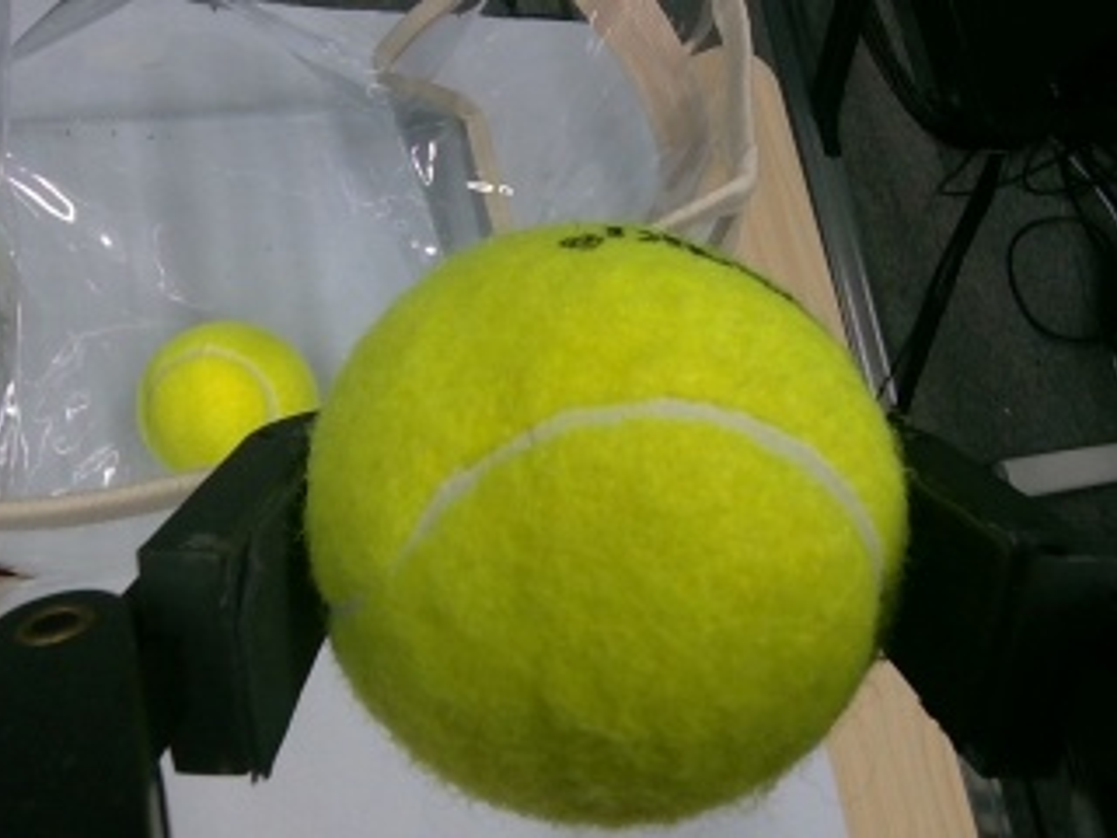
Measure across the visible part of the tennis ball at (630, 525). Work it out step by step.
Real size ≈ 6.0 cm
Endpoints: (308, 525), (905, 525)
Size in pixels = 905 − 308 = 597 px
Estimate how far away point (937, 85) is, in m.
1.428
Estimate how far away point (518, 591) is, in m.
0.064
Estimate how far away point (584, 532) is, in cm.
6.3
